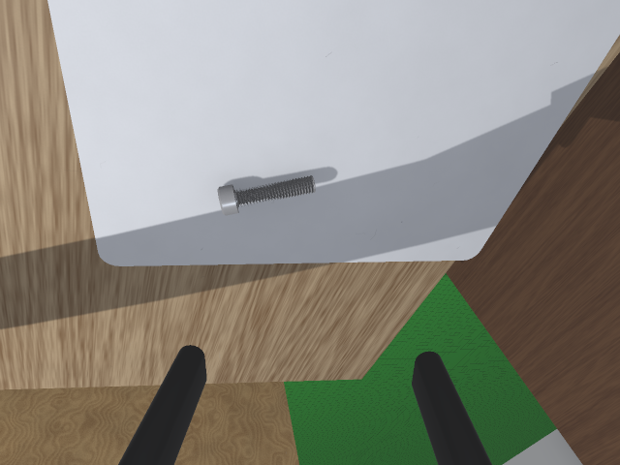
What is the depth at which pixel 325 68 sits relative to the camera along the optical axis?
0.661ft

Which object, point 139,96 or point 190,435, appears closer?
point 139,96

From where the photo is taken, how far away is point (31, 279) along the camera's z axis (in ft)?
0.808

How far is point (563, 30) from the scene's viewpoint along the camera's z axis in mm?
220

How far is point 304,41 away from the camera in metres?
0.190

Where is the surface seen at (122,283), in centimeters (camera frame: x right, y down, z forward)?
(-13.8, 3.7, 26.7)

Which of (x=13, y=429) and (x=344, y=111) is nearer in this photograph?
(x=344, y=111)

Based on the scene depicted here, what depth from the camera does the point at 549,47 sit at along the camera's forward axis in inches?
8.88

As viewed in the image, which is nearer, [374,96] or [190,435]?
[374,96]

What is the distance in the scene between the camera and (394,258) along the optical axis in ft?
1.047

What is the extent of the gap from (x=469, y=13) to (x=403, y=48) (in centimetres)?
4.0

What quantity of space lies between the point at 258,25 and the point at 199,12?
0.028 meters

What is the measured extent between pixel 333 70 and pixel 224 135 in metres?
0.073

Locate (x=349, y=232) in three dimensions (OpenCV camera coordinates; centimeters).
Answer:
(3.1, 0.0, 28.7)

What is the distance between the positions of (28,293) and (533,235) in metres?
0.664

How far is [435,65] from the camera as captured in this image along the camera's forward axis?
0.216 m

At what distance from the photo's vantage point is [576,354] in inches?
20.36

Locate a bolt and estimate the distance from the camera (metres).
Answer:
(258, 194), 0.229 metres
